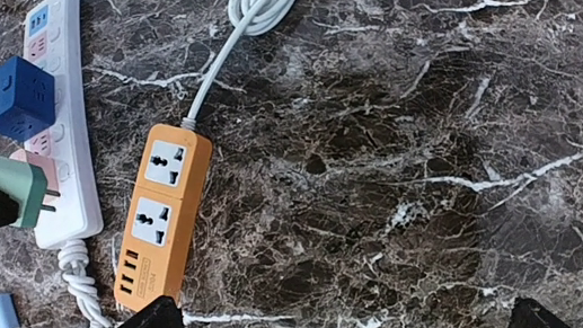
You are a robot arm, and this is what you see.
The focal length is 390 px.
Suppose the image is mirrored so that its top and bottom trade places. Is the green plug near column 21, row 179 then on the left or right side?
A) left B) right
A
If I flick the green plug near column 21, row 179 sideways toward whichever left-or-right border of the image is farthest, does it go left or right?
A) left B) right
B
